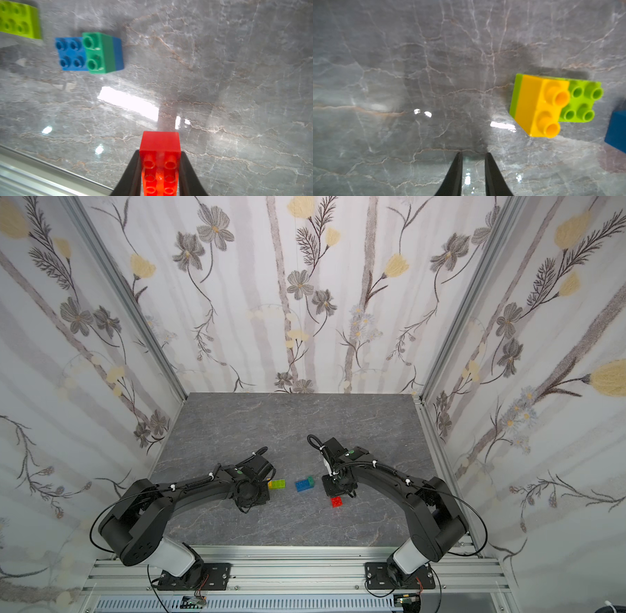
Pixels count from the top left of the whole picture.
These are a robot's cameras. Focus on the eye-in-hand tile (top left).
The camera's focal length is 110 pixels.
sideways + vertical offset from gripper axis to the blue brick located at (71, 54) left 3.7 inches and up 2.8 inches
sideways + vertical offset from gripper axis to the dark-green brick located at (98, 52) left 2.1 inches and up 3.0 inches
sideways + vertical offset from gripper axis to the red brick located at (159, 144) left 0.0 inches and up 0.6 inches
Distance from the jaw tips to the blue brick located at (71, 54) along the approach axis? about 2.3 inches
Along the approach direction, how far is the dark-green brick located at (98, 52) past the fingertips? about 1.4 inches
